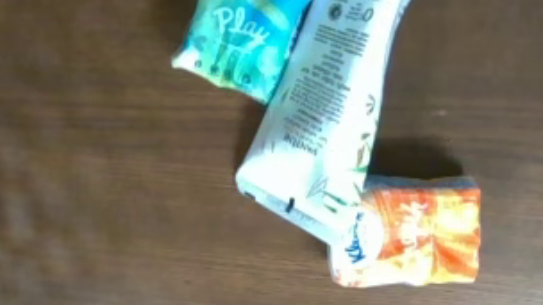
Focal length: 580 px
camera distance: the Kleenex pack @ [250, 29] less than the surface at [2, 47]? yep
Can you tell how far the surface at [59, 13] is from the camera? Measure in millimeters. The surface at [59, 13] sits about 315 mm away.
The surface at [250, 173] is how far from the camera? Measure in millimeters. It's roughly 304 mm from the lens.
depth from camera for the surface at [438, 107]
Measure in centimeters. Its depth is about 30.3 cm.
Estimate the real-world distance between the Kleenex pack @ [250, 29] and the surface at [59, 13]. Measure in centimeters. roughly 11.3 cm
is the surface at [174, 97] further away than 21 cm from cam yep
